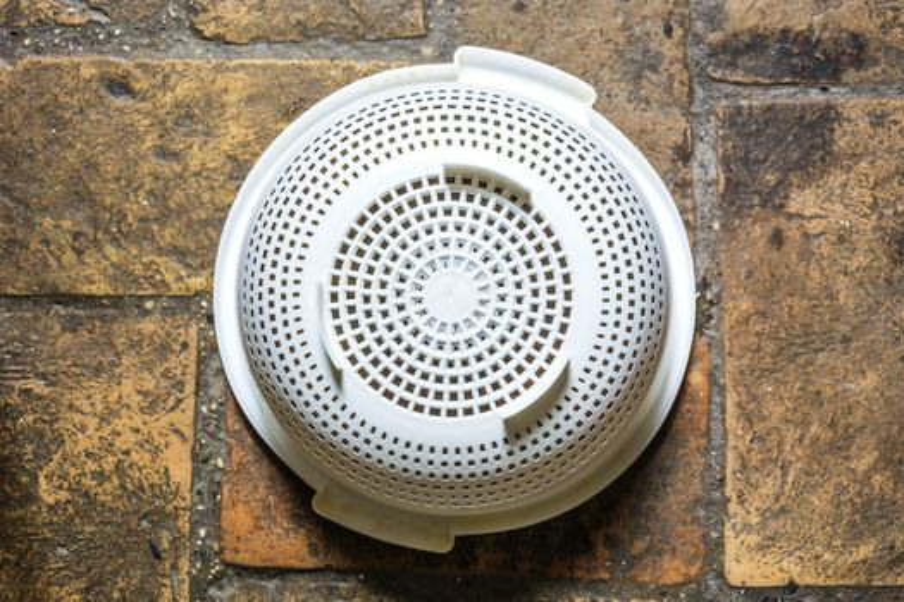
Q1. distance camera the colander handle seen at <381, 520>
A1. 93.8 cm

Q2. How far from the camera would you say the white plastic colander is?
A2. 85.3 cm

Q3. How far away from the viewer does the spot at <718, 358> sit?
A3. 95.7 cm

Q4. how far away is the brown stone slab seen at <551, 547> from the camera in this shot
A4. 95.7 cm

Q5. the depth at the spot at <133, 372>?
A5. 96.9 cm

Q6. So is the spot at <353, 420> further from the camera than 40 cm, would you say? Reply YES or NO.
A6. YES

